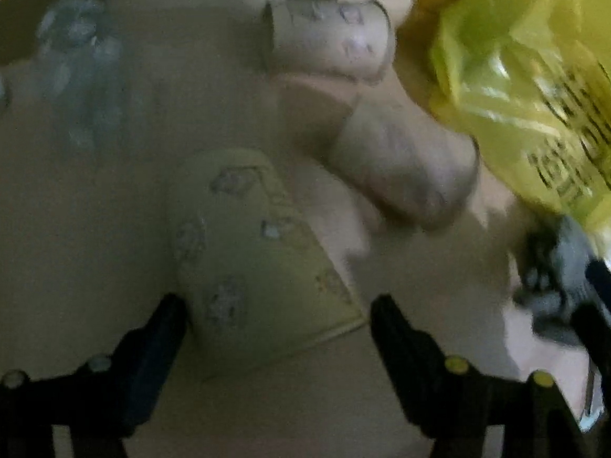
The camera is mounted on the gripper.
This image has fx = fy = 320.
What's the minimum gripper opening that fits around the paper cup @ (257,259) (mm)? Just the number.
57
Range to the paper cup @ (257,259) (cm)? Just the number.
11.0
